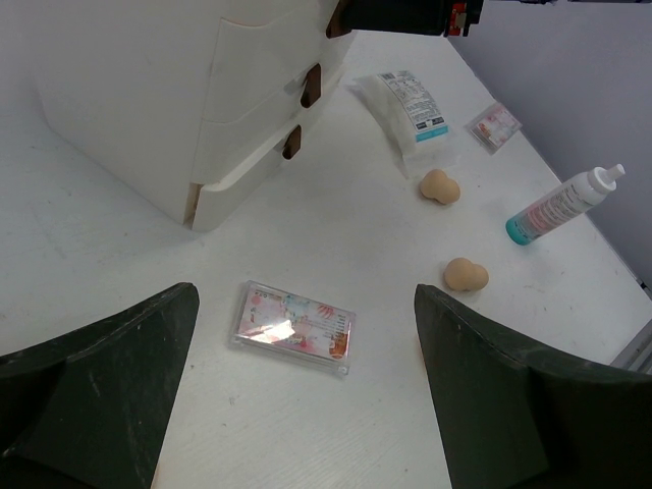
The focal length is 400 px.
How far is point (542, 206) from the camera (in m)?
0.524
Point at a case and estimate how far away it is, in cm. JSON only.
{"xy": [304, 295], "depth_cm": 41.2}
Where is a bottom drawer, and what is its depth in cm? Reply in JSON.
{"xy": [245, 173], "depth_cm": 36.0}
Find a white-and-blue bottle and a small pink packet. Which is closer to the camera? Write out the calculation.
White-and-blue bottle: pixel (565, 204), depth ~ 49.7 cm
Small pink packet: pixel (494, 125), depth ~ 66.5 cm
Comparison: 49.7 < 66.5
Answer: white-and-blue bottle
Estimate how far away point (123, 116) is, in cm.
30.5
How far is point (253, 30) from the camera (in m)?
0.222
